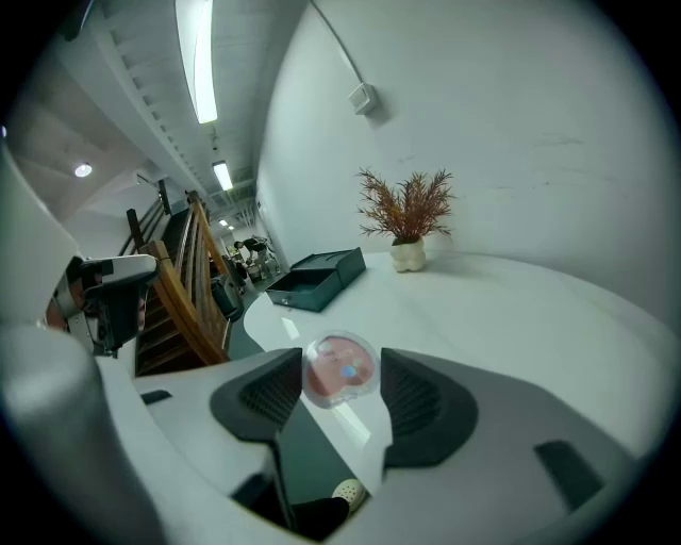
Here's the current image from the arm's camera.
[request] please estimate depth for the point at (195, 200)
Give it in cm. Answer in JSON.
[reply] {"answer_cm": 221.6}
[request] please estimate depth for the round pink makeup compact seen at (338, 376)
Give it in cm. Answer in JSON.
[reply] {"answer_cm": 10.2}
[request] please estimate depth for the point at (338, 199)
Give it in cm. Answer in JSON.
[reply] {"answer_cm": 84.0}
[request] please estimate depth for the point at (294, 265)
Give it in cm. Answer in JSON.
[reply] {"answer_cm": 60.7}
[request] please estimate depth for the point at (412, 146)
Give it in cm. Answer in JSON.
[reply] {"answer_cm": 39.3}
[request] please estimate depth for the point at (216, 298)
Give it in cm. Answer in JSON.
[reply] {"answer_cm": 206.8}
